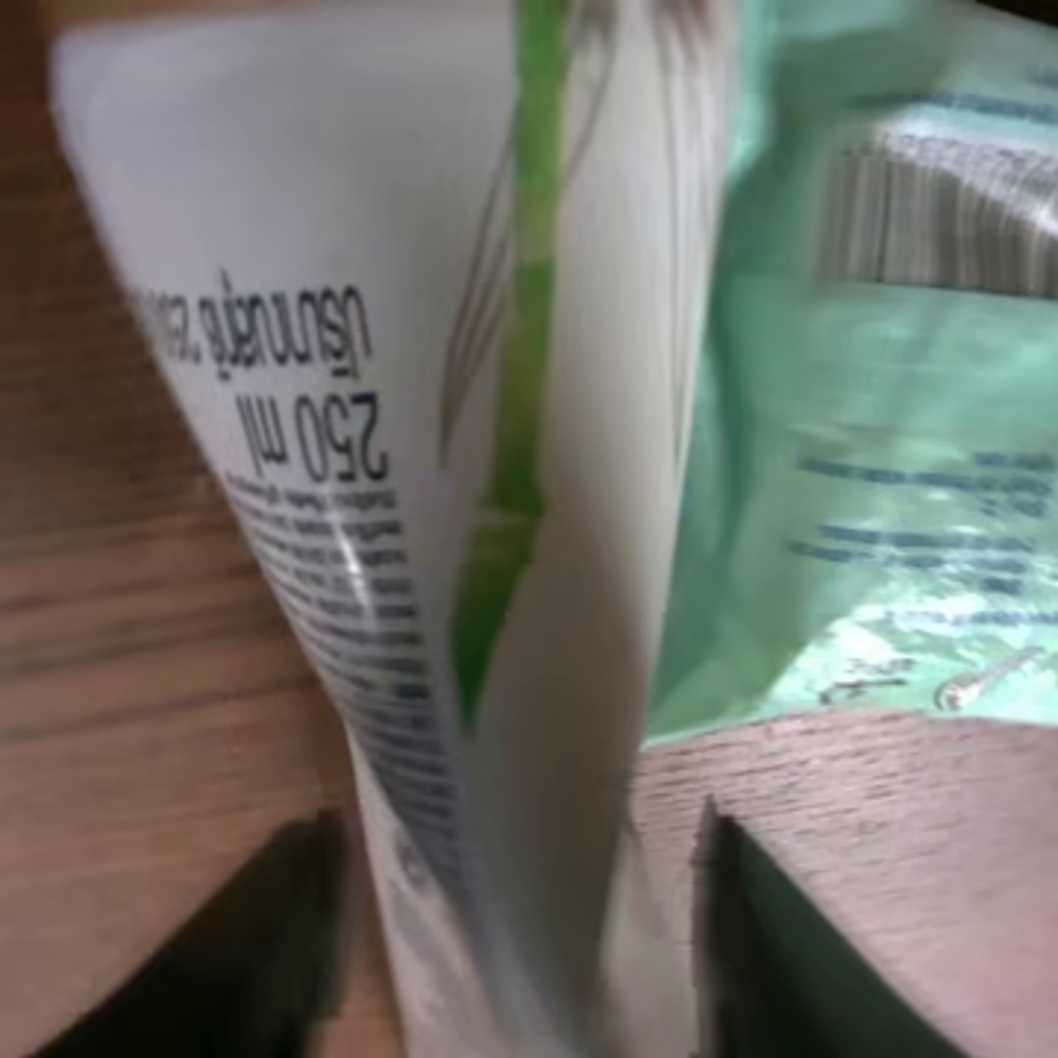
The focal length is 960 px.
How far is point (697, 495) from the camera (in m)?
0.091
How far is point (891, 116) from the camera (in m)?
0.078
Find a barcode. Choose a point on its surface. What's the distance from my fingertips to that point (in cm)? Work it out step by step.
Where the fingertips would meet: pixel (495, 876), depth: about 9.5 cm
Barcode: pixel (953, 216), depth: about 8.1 cm
Ahead = object depth - fingertip depth = 8.1 - 9.5 = -1.4 cm
Right of the fingertips: about 3.9 cm
Down from the fingertips: about -6.1 cm
Straight-line distance = sqrt(ahead^2 + right^2 + down^2) = sqrt((-1.4)^2 + 3.9^2 + (-6.1)^2) = 7.4 cm
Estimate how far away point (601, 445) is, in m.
0.073
